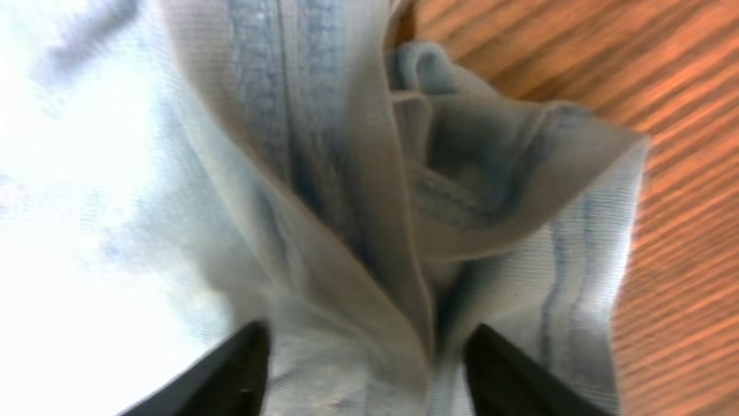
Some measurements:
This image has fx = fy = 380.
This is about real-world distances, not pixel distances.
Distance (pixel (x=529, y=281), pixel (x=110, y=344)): 0.106 meters
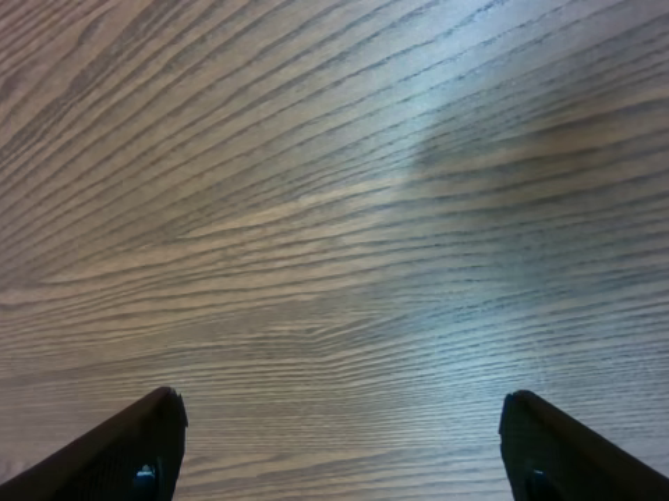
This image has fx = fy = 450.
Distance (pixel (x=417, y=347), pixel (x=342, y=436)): 0.088 meters
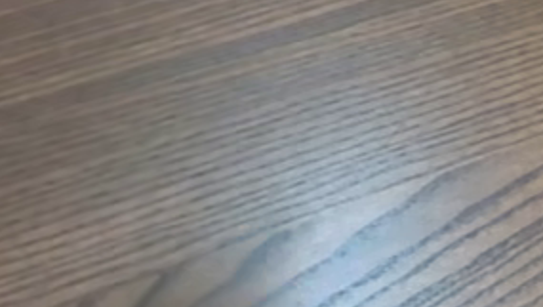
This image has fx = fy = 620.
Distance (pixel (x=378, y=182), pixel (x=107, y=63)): 0.131 meters
